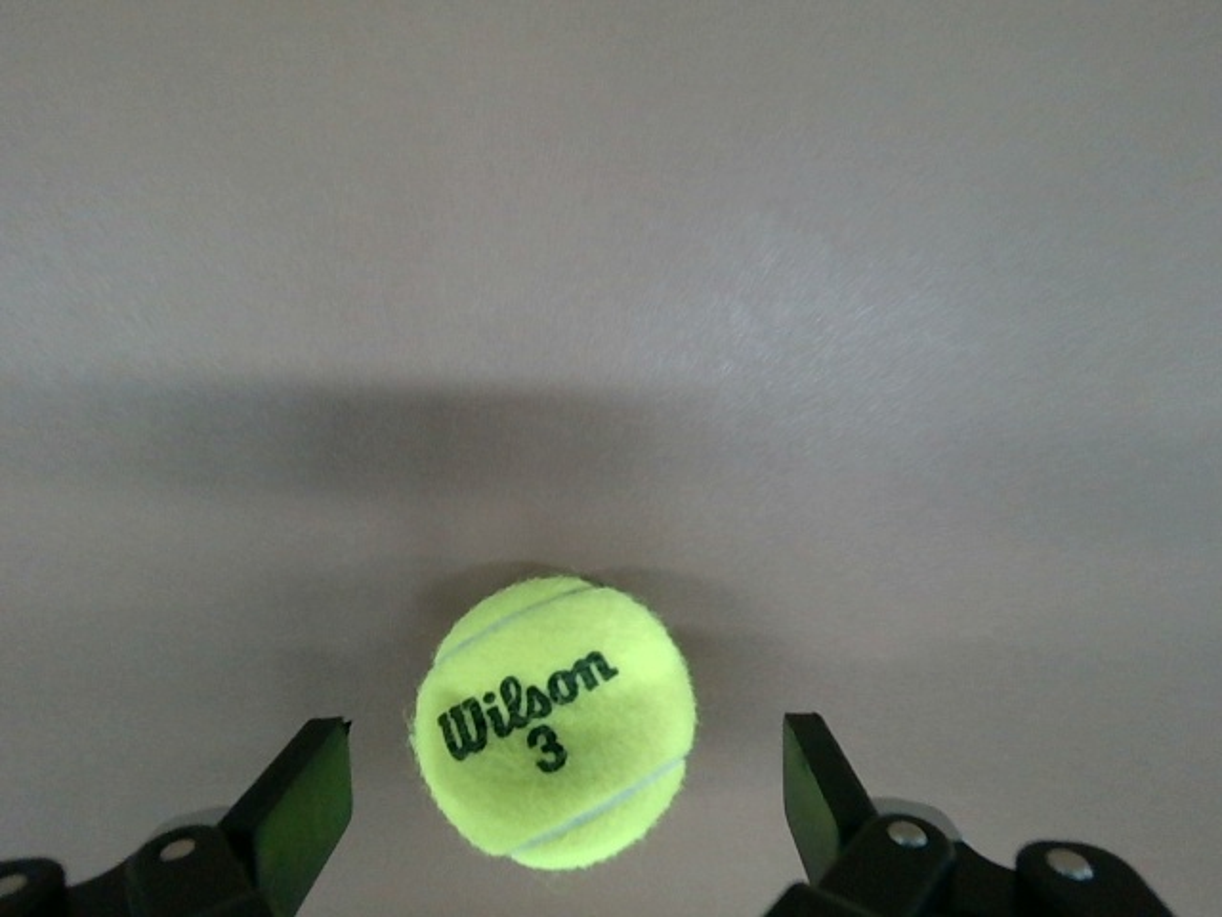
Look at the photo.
- Can I get the width of the yellow-green tennis ball at pixel (554, 730)? Tell me briefly.
- Roughly 6.4 cm.
